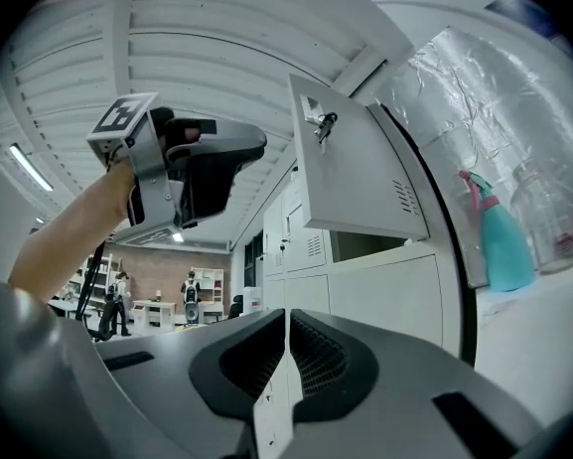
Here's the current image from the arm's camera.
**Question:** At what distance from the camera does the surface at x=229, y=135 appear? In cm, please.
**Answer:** 13.4 centimetres.

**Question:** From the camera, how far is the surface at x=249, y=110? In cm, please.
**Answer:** 126.7 centimetres.

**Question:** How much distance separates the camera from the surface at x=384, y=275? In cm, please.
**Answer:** 27.8 centimetres.

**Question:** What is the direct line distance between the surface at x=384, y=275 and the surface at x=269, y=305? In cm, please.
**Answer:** 67.6 centimetres.

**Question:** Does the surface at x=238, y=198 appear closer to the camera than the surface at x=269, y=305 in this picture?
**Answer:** Nope.

